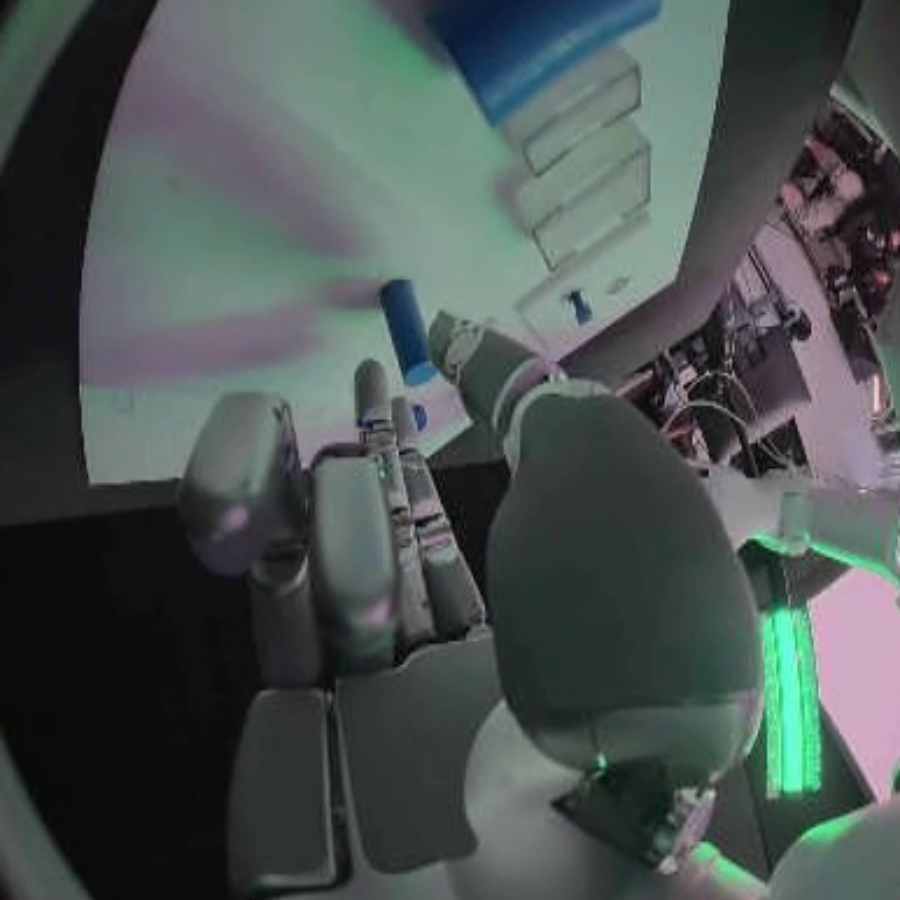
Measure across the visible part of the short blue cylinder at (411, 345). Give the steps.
True size ≈ 4.3 cm
Edge pixels: (393, 280), (422, 383)
Size in the image = √((422 − 393)² + (383 − 280)²) = 107 px
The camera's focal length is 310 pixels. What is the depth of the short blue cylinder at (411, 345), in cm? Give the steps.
Distance from the camera = focal length × true size / size in the image = 310 × 4.3 / 107 = 12.5 cm
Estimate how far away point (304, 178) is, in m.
0.079
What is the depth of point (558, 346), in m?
0.330
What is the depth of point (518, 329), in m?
0.254
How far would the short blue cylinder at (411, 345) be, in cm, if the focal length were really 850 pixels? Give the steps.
Distance from the camera = focal length × true size / size in the image = 850 × 4.3 / 107 = 34.2 cm
